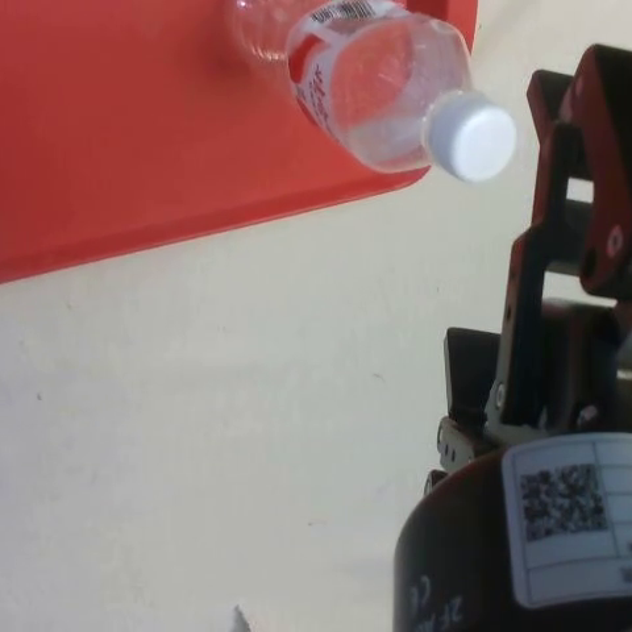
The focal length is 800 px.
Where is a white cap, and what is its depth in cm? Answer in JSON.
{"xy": [470, 131], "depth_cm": 31.2}
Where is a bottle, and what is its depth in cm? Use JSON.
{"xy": [377, 71], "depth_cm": 34.1}
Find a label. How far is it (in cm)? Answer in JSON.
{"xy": [315, 45], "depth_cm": 35.9}
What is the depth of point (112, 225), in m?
0.49
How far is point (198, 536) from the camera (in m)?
0.67
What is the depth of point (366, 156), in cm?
36.1
